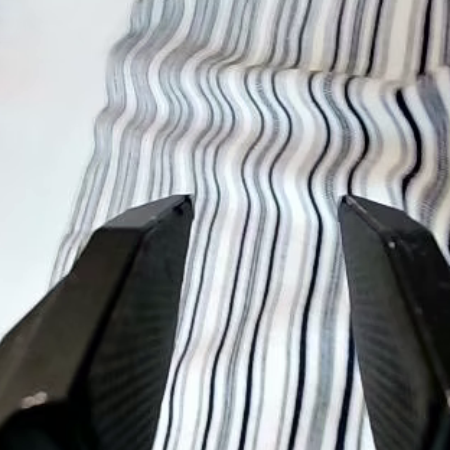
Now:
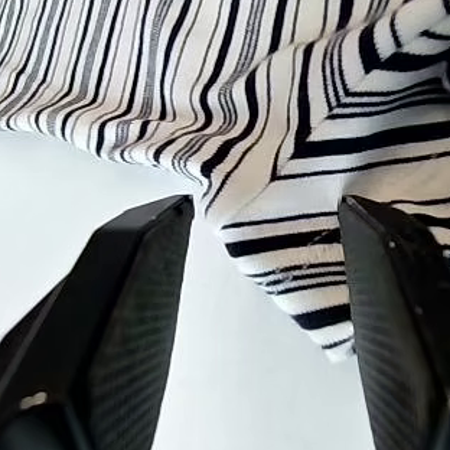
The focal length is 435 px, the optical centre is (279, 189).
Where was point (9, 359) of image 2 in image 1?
on the gripper
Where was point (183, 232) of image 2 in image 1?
on the gripper
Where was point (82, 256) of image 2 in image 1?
on the gripper
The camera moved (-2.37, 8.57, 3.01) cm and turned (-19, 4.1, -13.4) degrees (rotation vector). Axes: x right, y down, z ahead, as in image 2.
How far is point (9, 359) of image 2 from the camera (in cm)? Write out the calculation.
In image 1: it moves with the camera, so can't triangulate
Estimated depth: about 5.6 cm
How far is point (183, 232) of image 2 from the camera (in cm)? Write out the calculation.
In image 1: it moves with the camera, so can't triangulate
Estimated depth: about 9.1 cm
